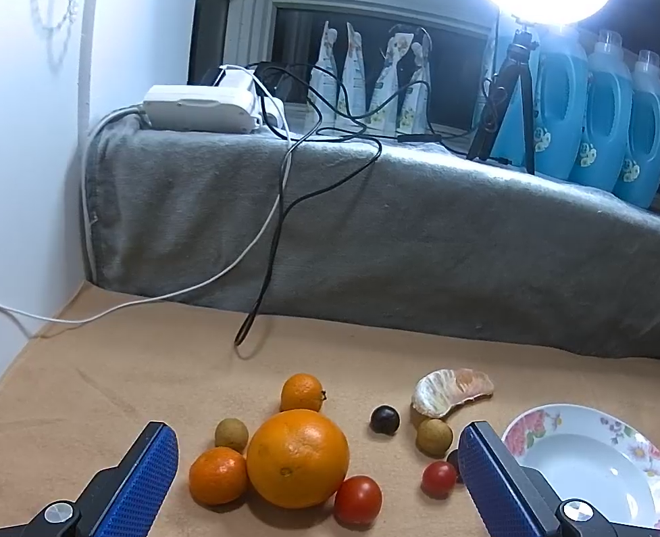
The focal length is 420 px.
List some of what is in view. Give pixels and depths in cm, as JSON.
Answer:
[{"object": "mandarin", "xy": [218, 475], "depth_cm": 22.6}, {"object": "red tomato", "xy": [357, 499], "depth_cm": 22.8}, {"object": "smaller tomato", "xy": [439, 479], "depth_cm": 25.5}, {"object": "dark round fruit", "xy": [384, 418], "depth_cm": 31.0}, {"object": "peeled citrus segment", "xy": [452, 389], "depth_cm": 34.7}, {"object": "large orange", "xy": [298, 458], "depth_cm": 21.4}]

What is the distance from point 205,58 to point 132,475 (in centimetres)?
105.3

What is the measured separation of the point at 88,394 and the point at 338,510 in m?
0.227

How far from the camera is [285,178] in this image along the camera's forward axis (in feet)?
1.290

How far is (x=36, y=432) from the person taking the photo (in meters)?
0.246

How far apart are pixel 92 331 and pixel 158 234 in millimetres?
126

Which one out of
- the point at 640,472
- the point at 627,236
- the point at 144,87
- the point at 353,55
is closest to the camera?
the point at 640,472

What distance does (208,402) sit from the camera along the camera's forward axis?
31.8cm

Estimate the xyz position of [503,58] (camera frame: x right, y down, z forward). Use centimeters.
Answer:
(24.0, -29.8, 49.4)

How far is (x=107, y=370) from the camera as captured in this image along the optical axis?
12.98 inches

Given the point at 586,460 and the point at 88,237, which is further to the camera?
the point at 88,237

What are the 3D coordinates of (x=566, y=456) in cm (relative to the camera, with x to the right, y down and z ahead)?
(20.5, 15.4, 28.8)

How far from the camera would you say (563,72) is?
56.8cm

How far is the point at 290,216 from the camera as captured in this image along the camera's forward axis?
1.364ft

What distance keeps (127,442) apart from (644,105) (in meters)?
0.903

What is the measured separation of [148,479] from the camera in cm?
8.6

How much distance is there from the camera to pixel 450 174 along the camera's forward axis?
0.390m

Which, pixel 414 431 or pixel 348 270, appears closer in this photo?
pixel 414 431
